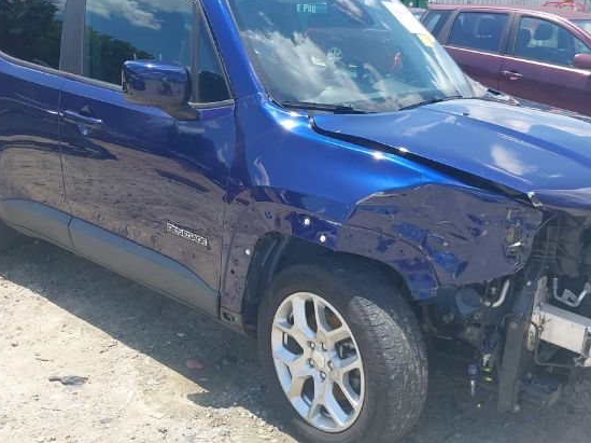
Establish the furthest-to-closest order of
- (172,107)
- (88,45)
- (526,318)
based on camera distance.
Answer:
1. (88,45)
2. (172,107)
3. (526,318)

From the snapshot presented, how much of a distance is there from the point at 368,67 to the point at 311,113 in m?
0.67

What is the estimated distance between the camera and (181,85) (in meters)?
3.32

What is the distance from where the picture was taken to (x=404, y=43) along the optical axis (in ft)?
13.4

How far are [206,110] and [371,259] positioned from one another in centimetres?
107

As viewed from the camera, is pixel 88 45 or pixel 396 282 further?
pixel 88 45

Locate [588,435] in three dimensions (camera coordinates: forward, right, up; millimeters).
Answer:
(3465, 1362, -995)

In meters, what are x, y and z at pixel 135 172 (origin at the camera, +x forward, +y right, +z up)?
(3.74, -0.80, 0.24)

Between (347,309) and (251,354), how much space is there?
131 centimetres

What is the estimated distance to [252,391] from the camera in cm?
374

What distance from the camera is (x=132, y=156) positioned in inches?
147

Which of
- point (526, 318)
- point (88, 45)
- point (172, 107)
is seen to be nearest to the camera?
point (526, 318)

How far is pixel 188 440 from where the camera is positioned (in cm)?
336

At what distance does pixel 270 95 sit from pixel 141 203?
3.07 feet

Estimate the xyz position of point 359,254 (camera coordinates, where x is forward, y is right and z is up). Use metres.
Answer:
(2.96, 0.25, -0.13)

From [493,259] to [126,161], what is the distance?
1952 mm

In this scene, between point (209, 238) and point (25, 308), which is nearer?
point (209, 238)

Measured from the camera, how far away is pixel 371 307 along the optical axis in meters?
2.89

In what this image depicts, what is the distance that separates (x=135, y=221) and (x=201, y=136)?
69 cm

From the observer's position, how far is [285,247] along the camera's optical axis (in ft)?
10.7

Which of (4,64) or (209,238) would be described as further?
(4,64)

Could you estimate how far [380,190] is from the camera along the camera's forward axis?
2.81 meters

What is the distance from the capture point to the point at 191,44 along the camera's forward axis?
3549 millimetres
